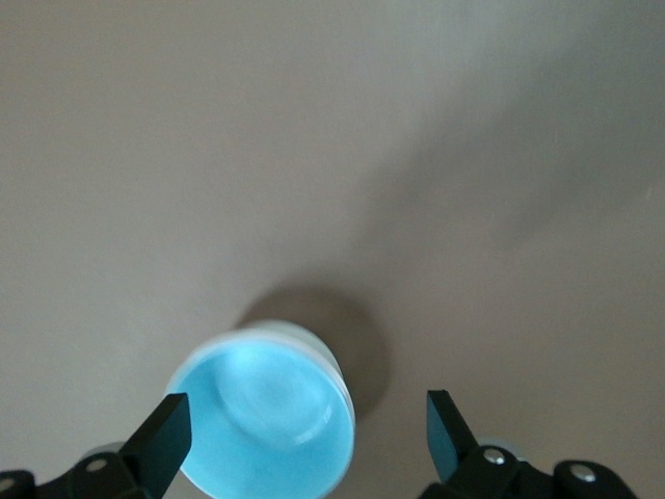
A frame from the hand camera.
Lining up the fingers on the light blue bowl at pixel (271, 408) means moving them 3.1 cm left and 5.9 cm down.
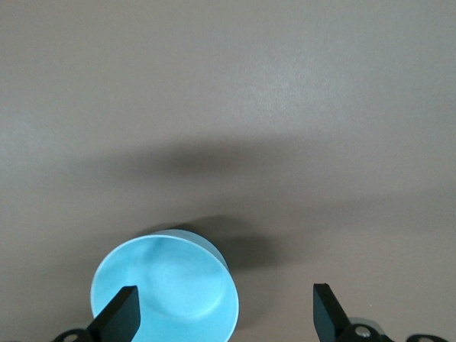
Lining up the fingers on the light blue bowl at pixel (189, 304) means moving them 4.3 cm left and 6.9 cm down.
